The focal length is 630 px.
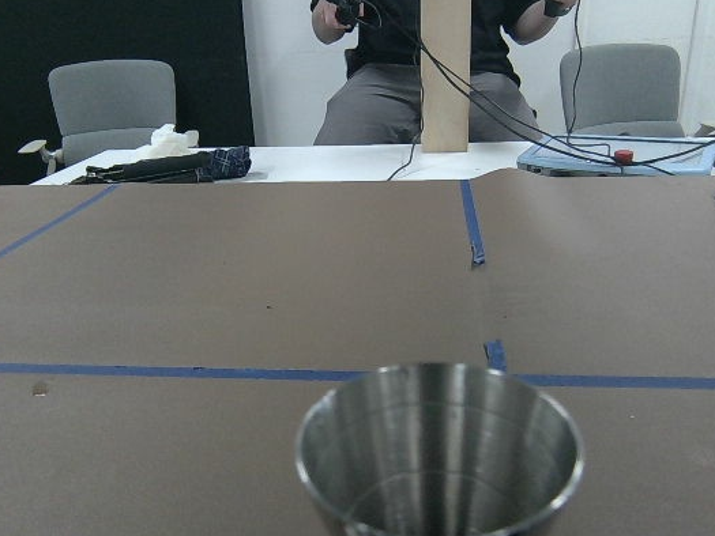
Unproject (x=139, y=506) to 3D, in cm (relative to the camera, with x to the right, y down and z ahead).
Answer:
(-9.0, 9.8, 25.8)

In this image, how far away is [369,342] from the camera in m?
0.376

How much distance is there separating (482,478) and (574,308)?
231 mm

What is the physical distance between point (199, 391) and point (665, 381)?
0.243 m

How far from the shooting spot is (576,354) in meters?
0.354

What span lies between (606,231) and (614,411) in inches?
10.23

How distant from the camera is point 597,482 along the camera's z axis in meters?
0.260

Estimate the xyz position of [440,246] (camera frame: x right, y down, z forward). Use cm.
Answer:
(6.8, -1.7, 51.8)

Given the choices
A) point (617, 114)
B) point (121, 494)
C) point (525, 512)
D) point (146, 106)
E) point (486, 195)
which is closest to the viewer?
point (525, 512)

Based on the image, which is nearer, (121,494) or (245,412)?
(121,494)

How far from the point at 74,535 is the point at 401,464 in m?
0.139

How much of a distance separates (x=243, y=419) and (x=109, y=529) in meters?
0.081

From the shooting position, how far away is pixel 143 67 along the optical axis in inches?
90.47

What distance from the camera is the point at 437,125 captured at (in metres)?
1.269

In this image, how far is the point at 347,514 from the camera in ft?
0.568

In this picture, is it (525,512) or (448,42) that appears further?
(448,42)

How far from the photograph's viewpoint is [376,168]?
1.198 metres

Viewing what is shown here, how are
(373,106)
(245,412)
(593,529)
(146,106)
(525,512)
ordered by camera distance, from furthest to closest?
1. (146,106)
2. (373,106)
3. (245,412)
4. (593,529)
5. (525,512)

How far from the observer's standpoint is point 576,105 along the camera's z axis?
2.039m

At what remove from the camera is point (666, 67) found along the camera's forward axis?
2.060m

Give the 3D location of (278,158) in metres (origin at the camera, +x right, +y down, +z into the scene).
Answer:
(-0.162, -0.225, 1.306)

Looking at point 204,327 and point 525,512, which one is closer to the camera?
point 525,512

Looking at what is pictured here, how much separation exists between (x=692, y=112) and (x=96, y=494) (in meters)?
2.682
